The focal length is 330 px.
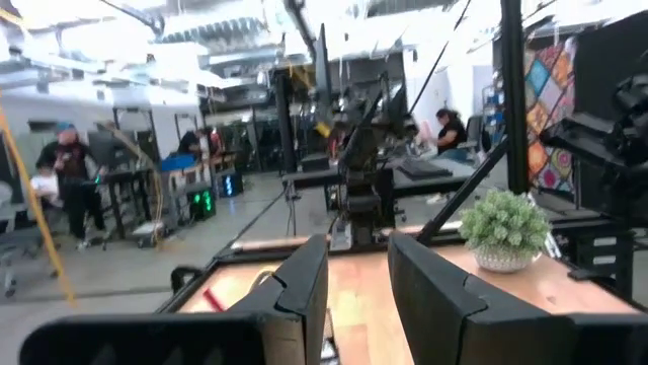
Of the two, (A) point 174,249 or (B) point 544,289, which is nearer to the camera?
(B) point 544,289

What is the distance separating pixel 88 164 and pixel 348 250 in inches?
162.13

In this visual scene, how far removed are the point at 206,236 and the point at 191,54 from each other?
9.352 ft

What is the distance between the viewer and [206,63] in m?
5.12

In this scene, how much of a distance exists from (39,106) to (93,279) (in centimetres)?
288.3

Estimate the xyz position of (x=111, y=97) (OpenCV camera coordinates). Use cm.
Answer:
(-313.1, -128.1, 473.2)

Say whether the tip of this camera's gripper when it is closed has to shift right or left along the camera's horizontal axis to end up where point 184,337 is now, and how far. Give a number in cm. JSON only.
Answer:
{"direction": "left", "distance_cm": 2.6}

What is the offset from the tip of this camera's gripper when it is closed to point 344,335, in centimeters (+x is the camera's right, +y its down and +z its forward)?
(1.6, 19.8, 36.7)

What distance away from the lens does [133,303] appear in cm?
246.2

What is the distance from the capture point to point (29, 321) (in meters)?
2.39

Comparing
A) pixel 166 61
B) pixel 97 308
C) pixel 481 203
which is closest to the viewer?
pixel 481 203

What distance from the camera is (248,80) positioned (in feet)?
17.55

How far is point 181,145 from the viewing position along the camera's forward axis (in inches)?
197.99

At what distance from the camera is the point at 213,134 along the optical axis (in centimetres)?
527.8

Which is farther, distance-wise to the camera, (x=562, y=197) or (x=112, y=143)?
(x=112, y=143)

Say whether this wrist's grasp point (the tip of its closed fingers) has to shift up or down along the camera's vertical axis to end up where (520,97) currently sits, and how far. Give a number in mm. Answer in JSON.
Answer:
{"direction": "up", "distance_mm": 207}

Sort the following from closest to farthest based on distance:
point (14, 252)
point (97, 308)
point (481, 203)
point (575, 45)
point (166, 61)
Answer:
point (481, 203) < point (97, 308) < point (575, 45) < point (14, 252) < point (166, 61)

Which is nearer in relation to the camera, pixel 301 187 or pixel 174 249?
pixel 301 187

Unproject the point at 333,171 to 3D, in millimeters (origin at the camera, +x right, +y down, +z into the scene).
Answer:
(27, -53, 1263)

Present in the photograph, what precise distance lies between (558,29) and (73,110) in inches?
260.79

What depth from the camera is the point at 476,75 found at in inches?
188.16

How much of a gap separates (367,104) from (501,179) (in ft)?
1.39

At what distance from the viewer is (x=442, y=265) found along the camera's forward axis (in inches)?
3.13

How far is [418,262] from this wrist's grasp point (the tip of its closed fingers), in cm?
3.1

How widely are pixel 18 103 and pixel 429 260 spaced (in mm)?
5939

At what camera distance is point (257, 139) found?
5.47 meters

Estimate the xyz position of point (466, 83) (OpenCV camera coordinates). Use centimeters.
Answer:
(204.6, -149.6, 478.1)
